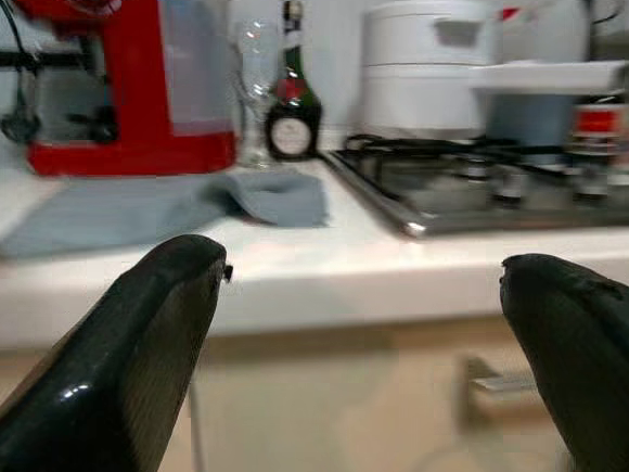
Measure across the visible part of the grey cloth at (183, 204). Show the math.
Real span ≈ 26.4 cm
Opposite edges: (16, 224), (323, 189)
Span in pixels = √((323 − 16)² + (224 − 189)²) = 309 px
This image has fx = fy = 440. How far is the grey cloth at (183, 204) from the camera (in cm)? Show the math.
Depth = focal length × real span / span in pixels = 440 × 26.4 / 309 = 37.6 cm
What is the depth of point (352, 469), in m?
0.32
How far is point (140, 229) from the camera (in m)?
0.31
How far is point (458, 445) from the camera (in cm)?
32.3
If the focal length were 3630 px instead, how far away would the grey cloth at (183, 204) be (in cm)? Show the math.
Depth = focal length × real span / span in pixels = 3630 × 26.4 / 309 = 310.1 cm
